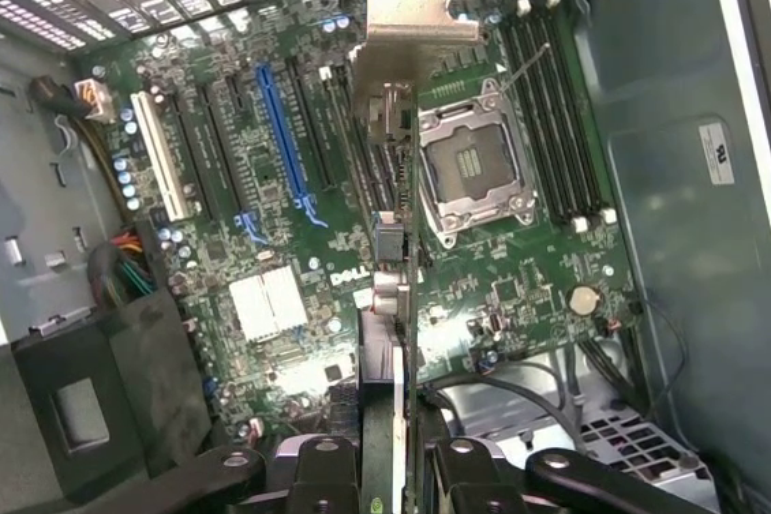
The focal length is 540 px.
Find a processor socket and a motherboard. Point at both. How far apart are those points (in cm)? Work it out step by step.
Processor socket: at (476, 183), depth: about 36.5 cm
Motherboard: at (243, 153), depth: about 36.1 cm
Offset across the image: about 15.9 cm
Depth offset = 36.5 - 36.1 = 0.4 cm
Distance = sqrt(offset across the image^2 + depth offset^2) = sqrt(15.9^2 + 0.4^2) = 15.9 cm
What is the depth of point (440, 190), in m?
0.36
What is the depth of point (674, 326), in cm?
34.2
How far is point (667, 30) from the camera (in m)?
0.27
